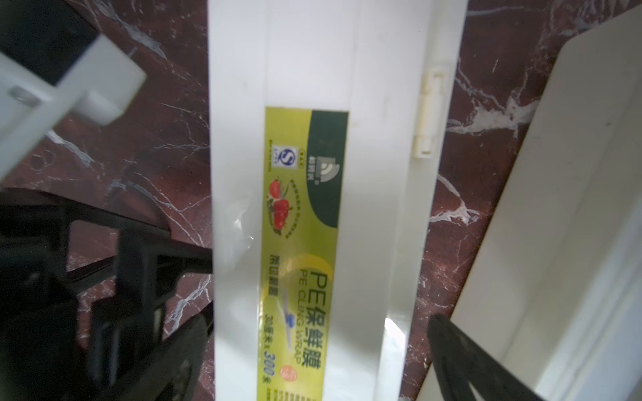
Side offset from my fingertips to the label at pixel (304,134)? Use centimeters. Answer in JSON. Count right as positive.
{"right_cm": -0.5}
wrist camera vertical offset from the gripper's centerline to the label at pixel (304,134)
Use centimeters. Answer in JSON. Count down as positive.
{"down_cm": -7.2}
remaining fingertip advance to the label at pixel (304,134)? Use centimeters. Answer in JSON.
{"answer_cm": 1.4}
